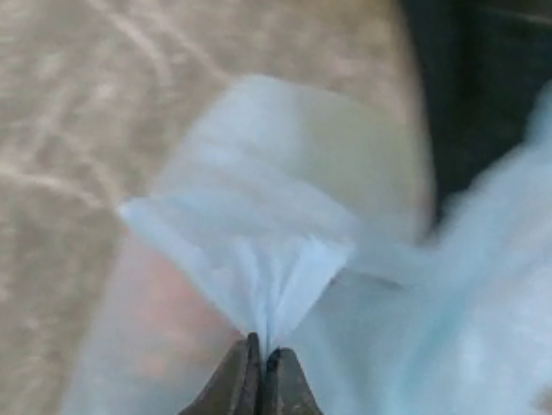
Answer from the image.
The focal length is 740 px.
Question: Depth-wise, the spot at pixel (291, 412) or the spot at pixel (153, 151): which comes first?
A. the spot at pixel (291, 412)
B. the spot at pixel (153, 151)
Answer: A.

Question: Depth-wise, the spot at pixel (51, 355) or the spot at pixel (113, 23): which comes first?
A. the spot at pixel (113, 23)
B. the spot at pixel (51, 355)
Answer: B.

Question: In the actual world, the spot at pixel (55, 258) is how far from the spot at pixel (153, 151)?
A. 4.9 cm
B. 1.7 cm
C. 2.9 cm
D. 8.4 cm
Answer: D.

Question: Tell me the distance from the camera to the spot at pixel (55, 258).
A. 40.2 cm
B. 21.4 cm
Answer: A.

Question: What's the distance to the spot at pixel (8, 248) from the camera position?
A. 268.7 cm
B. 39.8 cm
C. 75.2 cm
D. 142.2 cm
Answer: B.

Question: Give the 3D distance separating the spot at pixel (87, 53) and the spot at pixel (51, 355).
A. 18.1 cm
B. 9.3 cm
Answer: A.

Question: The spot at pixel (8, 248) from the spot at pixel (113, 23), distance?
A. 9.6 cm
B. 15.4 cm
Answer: B.

